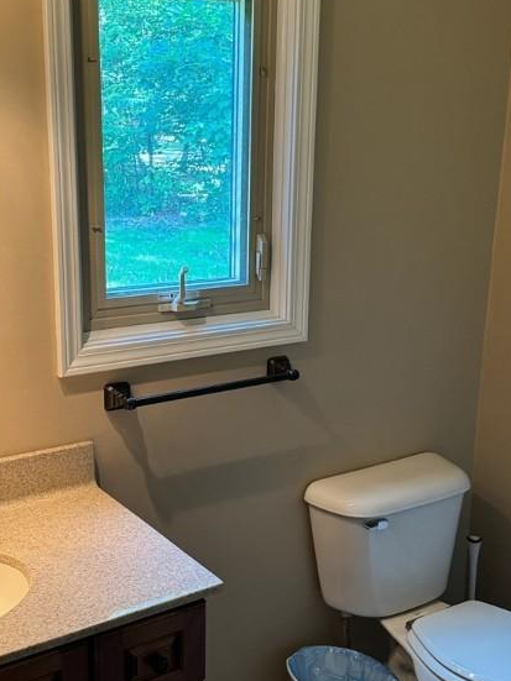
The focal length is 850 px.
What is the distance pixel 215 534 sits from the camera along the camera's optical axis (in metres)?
2.14

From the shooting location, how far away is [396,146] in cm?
220

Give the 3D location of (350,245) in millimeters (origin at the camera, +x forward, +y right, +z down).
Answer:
(2191, 244, -245)

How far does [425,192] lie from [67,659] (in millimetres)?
1501

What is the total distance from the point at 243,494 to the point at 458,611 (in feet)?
2.15

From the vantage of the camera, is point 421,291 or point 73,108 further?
point 421,291

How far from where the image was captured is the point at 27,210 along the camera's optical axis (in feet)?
5.57

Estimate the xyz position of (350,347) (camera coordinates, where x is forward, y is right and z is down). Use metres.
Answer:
(2.27, 0.25, 0.02)

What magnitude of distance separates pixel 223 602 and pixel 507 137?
1493 mm

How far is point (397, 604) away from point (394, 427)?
0.48 metres

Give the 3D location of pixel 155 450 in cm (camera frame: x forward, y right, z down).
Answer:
(199, -24, 26)

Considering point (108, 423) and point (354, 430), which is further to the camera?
point (354, 430)

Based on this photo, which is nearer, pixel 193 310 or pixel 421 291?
pixel 193 310

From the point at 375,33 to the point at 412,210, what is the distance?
46 centimetres

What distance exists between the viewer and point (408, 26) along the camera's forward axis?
2137mm

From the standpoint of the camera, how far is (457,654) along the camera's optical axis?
206cm

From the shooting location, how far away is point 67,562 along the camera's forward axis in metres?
1.54

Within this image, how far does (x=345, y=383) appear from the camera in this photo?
229 cm

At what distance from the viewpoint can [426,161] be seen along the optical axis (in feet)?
7.43

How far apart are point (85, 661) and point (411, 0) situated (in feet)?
5.55

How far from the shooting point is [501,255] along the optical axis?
8.12ft
